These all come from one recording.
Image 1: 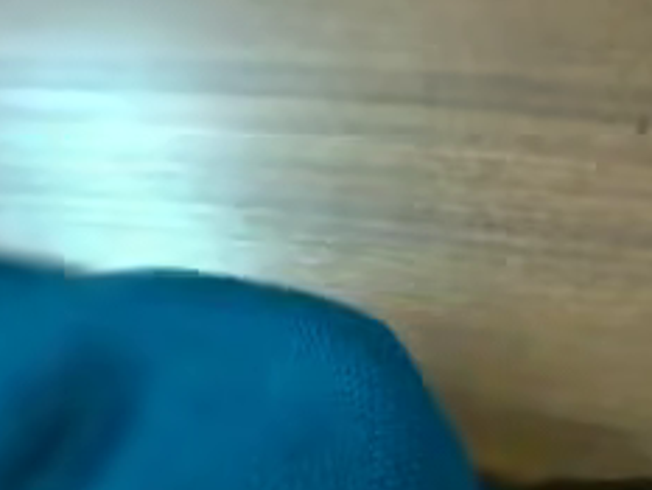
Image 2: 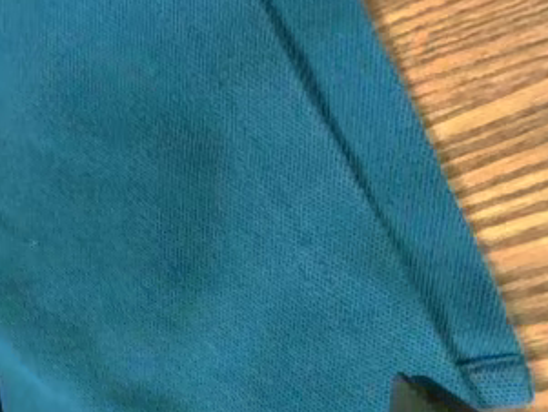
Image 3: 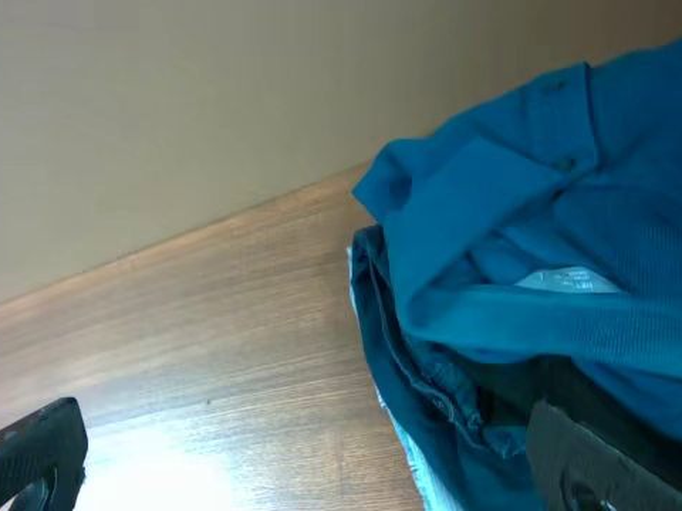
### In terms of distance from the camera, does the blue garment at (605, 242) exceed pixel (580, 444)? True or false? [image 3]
True.

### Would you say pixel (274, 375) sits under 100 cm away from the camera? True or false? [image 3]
True.

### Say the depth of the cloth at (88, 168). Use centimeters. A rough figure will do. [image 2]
Estimated at 16 cm.

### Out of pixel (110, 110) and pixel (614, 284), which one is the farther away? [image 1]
Looks like pixel (110, 110).

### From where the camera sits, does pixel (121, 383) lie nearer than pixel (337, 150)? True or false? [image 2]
False.

